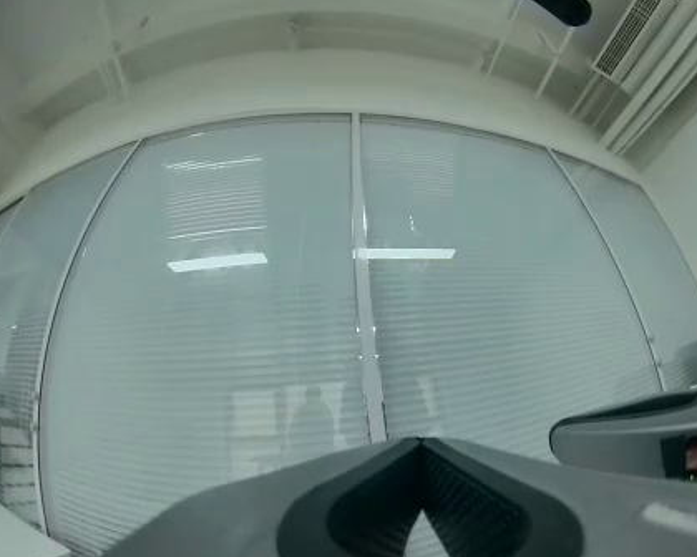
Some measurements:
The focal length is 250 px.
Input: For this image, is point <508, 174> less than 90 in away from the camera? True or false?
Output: true
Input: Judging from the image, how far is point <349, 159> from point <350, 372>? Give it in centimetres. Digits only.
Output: 73.3
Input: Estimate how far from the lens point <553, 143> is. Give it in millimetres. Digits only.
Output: 1111
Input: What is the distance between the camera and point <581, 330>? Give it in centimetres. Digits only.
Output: 54.2
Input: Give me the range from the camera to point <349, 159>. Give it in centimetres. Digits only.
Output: 89.6
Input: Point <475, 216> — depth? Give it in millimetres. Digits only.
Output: 763
